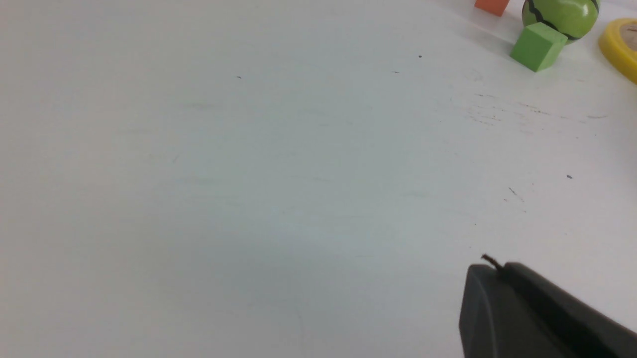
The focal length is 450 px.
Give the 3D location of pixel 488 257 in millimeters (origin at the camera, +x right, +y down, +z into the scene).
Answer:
(99, 43, 266)

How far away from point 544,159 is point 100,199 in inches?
12.45

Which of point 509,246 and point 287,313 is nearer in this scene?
point 287,313

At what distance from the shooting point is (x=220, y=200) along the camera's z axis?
0.850 ft

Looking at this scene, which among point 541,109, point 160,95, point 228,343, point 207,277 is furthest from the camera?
point 541,109

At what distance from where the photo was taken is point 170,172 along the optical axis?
26.6 centimetres

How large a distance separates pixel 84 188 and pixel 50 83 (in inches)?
4.06

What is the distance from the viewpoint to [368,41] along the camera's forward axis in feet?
1.438

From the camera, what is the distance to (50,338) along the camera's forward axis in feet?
0.616

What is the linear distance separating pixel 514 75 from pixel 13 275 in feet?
1.437

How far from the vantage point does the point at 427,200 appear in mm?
294

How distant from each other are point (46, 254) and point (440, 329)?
0.195 m

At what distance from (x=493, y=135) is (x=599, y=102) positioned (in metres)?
0.161

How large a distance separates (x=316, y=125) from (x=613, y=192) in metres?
0.231

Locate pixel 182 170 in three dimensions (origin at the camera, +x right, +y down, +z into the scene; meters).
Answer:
(-0.083, -0.008, 0.269)

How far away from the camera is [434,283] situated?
0.248 meters

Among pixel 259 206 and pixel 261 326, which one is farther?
pixel 259 206

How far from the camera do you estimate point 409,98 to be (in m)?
0.379

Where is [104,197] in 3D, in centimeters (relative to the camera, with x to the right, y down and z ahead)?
(-11.7, 0.7, 24.5)

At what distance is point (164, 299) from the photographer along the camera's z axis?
21.0cm

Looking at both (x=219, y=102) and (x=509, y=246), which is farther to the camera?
(x=219, y=102)

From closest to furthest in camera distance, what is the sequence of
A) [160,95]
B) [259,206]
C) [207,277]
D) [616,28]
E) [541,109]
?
1. [207,277]
2. [259,206]
3. [160,95]
4. [541,109]
5. [616,28]

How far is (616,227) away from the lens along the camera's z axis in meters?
0.313
